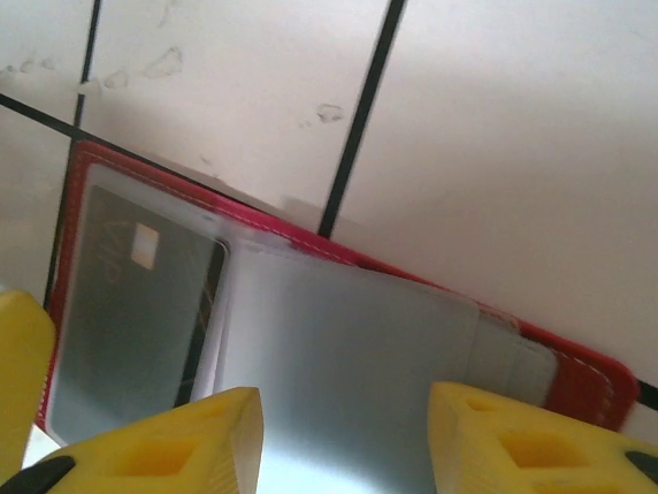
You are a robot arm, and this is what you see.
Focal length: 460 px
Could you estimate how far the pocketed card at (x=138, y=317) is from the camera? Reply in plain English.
12.8 centimetres.
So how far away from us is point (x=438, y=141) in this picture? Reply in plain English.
Looks like 9.4 centimetres.
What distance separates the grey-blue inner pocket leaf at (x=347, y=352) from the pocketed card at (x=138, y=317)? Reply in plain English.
Roughly 6.3 centimetres in a straight line.
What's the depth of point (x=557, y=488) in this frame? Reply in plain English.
About 5.7 centimetres from the camera.
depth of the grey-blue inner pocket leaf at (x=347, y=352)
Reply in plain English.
10.2 centimetres.
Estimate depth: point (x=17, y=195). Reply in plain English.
The depth is 17.0 centimetres.
